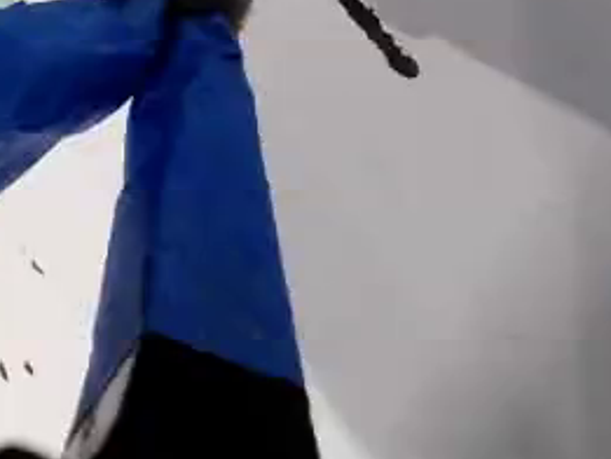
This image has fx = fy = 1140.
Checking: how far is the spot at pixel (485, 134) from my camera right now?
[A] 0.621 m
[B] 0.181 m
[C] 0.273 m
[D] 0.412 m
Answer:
[B] 0.181 m
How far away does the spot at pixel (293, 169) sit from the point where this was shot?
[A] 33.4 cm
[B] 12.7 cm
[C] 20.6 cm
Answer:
[C] 20.6 cm
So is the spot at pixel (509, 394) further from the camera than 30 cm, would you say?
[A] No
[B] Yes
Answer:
[A] No
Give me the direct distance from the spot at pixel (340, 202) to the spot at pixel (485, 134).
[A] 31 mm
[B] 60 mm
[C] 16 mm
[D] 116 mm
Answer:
[A] 31 mm
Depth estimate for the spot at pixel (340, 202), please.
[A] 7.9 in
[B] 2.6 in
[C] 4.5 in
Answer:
[A] 7.9 in
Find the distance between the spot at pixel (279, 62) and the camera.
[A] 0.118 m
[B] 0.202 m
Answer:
[B] 0.202 m
